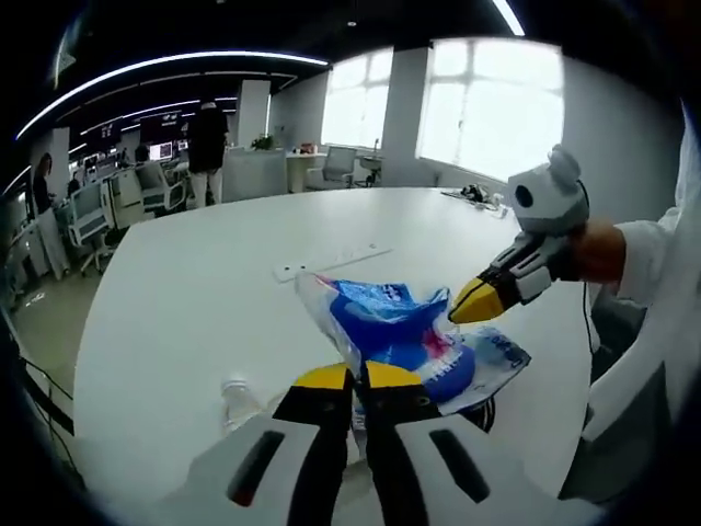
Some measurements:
What's the z-distance of the point at x=374, y=125 from the camera, in millimeters?
3142 millimeters.
What's the z-distance of the point at x=356, y=109 from the camera, in millimeters?
3308 millimeters.
What's the z-distance of the point at x=413, y=203 from the camera, in millimeters?
1074 millimeters.
What's the z-distance of the point at x=192, y=414 from the camera, in millimeters?
165 millimeters.
What's the z-distance of the point at x=399, y=235 from the camera, in millimeters?
678 millimeters.
